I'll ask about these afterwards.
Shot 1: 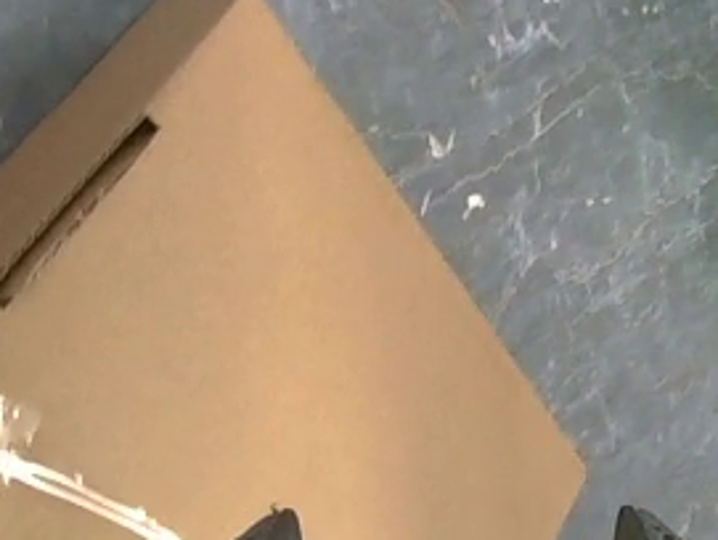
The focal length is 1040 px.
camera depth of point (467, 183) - 34.0 cm.
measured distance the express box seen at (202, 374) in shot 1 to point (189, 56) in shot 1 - 6.8 cm.
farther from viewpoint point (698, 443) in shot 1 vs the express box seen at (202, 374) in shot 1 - Point (698, 443) in shot 1.
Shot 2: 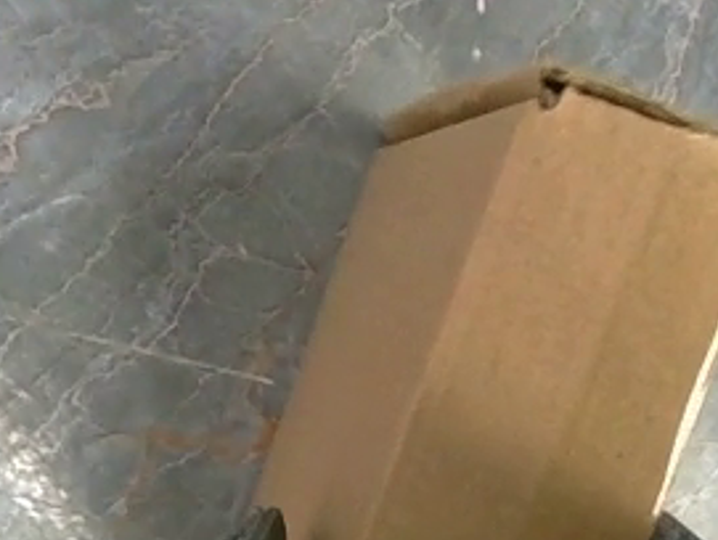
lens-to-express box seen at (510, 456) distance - 11.9 cm.
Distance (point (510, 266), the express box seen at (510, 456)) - 2.2 cm.
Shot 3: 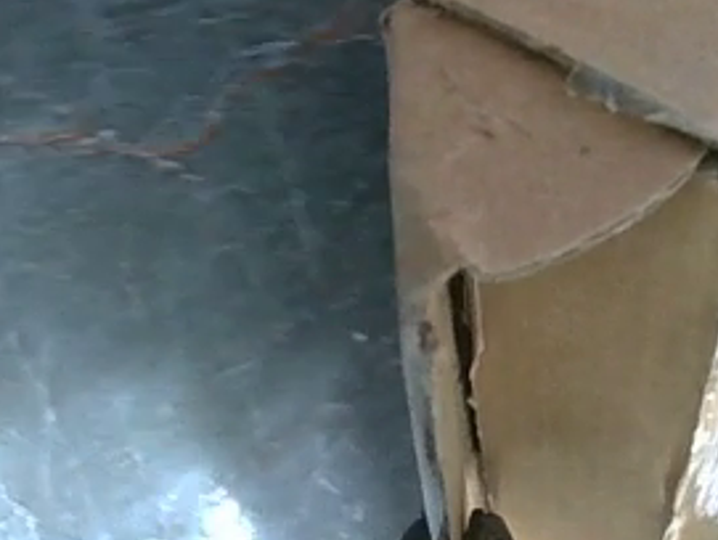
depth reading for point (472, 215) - 11.0 cm.
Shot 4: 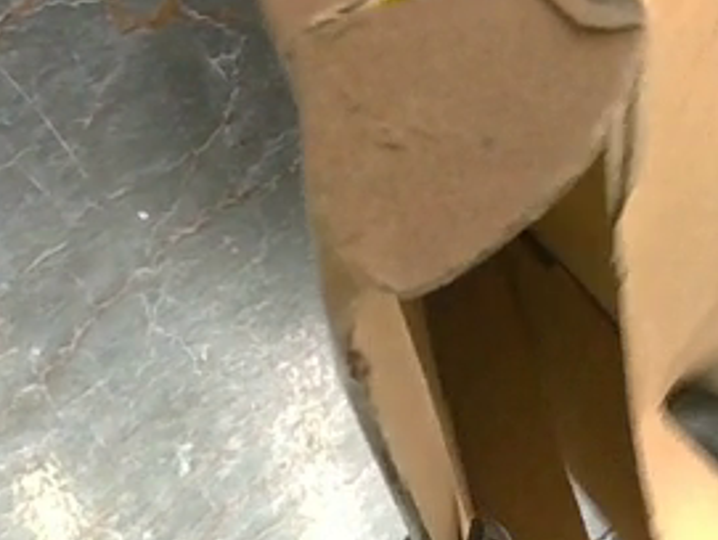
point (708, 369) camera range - 17.3 cm.
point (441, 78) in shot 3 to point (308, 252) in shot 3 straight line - 4.4 cm.
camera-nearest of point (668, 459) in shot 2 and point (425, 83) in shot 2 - Point (668, 459) in shot 2.
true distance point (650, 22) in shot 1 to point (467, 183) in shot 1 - 11.9 cm.
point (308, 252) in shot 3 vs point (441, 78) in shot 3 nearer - Point (441, 78) in shot 3.
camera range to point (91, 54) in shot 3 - 12.0 cm.
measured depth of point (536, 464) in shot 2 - 12.0 cm.
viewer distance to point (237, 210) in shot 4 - 26.6 cm.
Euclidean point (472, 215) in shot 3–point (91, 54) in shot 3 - 4.6 cm.
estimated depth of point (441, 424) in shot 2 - 11.9 cm.
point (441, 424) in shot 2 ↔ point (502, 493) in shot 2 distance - 1.1 cm.
